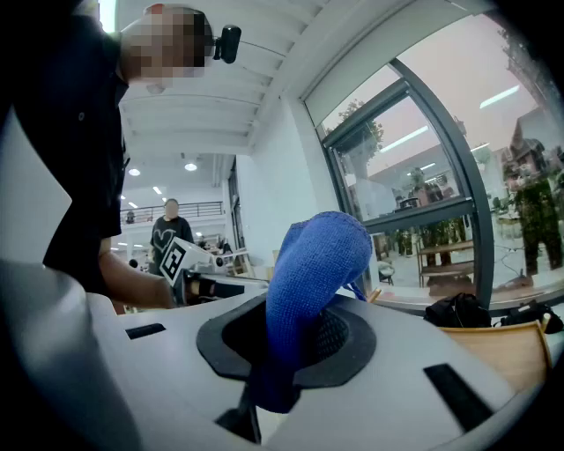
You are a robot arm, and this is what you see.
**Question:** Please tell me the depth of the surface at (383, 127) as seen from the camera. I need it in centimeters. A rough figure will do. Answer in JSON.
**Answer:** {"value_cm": 70}

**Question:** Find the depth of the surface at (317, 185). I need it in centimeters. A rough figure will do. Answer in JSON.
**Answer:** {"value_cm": 99}

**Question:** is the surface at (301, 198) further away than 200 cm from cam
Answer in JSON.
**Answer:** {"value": false}

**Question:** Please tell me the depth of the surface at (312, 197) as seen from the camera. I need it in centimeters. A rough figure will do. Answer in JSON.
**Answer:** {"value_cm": 98}

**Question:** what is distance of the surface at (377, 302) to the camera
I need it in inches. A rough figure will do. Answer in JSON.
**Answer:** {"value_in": 34}

